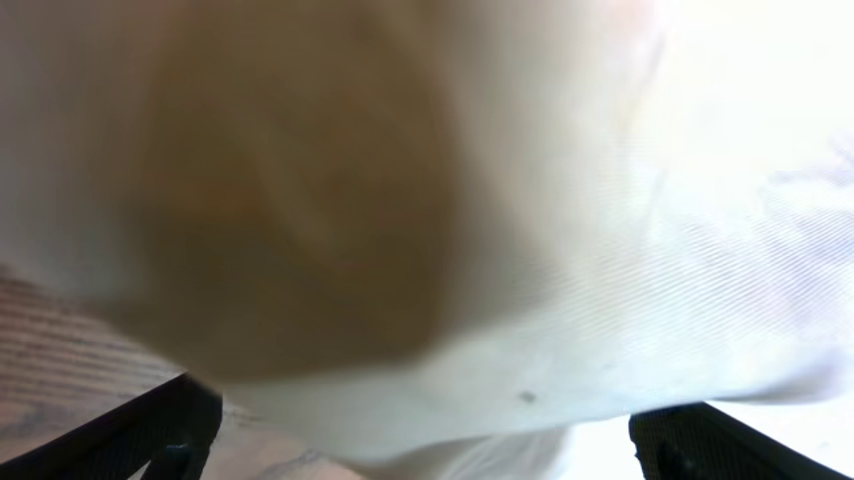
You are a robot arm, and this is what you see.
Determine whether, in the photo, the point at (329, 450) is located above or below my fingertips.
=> The point at (329, 450) appears below the fingertips in the photo.
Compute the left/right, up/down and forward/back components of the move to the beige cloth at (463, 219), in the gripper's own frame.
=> Shift 1.0 cm right, 2.6 cm up and 3.7 cm forward.
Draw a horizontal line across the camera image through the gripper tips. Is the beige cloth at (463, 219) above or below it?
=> The beige cloth at (463, 219) appears above the gripper tips in the camera image.
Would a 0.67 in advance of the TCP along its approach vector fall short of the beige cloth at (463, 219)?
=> yes
